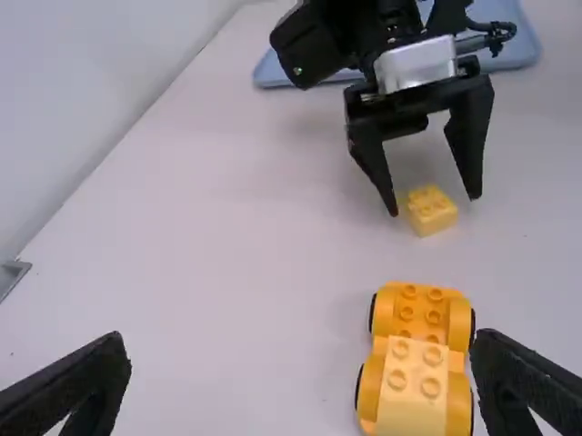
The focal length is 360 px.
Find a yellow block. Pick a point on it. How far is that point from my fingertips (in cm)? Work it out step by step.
Where the fingertips would meet: pixel (300, 350), depth ≈ 9.5 cm
Yellow block: pixel (431, 213), depth ≈ 27.6 cm
Forward = object depth - fingertip depth = 27.6 - 9.5 = 18.1 cm
Right of the fingertips ≈ 10.3 cm
Down from the fingertips ≈ -4.1 cm
Distance = sqrt(forward^2 + right^2 + down^2) = sqrt(18.1^2 + 10.3^2 + (-4.1)^2) = 21.2 cm
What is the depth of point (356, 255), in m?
0.287
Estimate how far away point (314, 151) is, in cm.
39.6
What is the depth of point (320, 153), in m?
0.389
